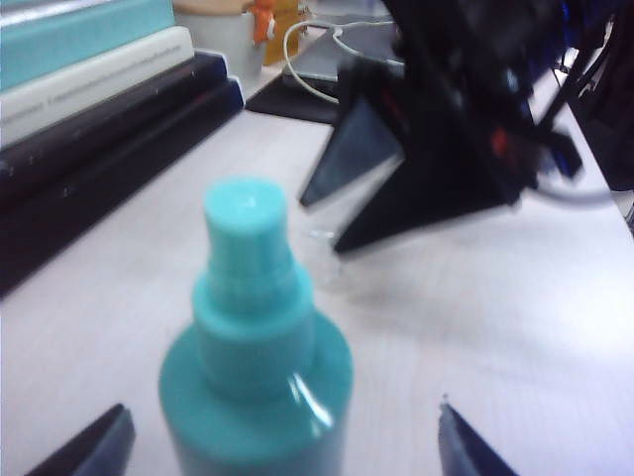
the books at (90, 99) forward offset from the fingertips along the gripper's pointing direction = 24 cm.
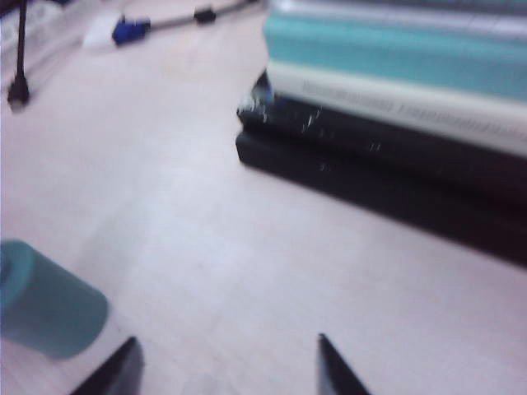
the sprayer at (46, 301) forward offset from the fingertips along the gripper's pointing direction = 7 cm.
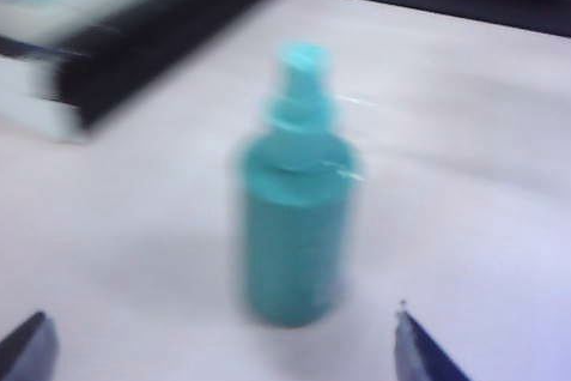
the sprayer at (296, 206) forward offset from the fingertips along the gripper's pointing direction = 8 cm.
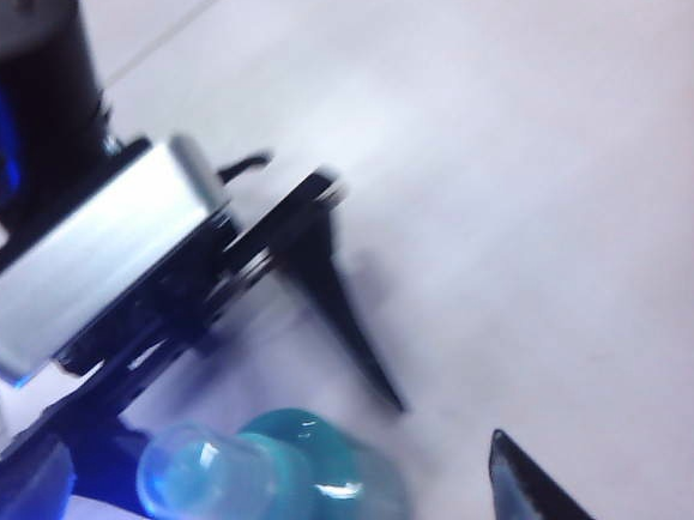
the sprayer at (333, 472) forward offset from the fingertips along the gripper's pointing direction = 3 cm.
